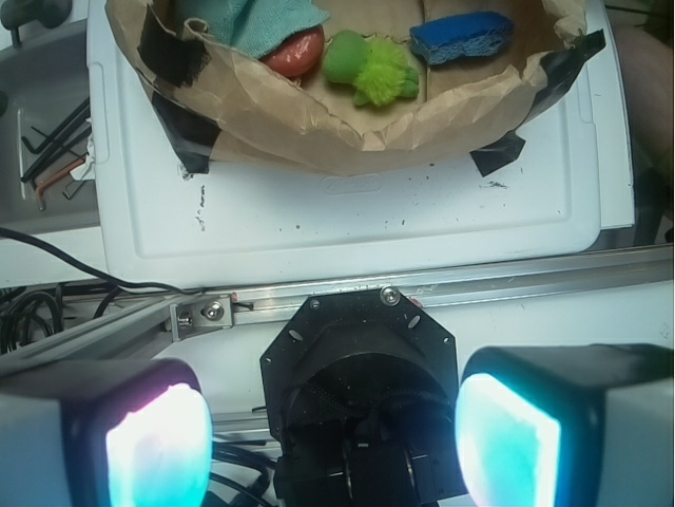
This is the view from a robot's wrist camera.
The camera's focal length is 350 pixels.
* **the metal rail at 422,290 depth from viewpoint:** 10.2 inches
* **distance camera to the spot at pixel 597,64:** 9.7 inches
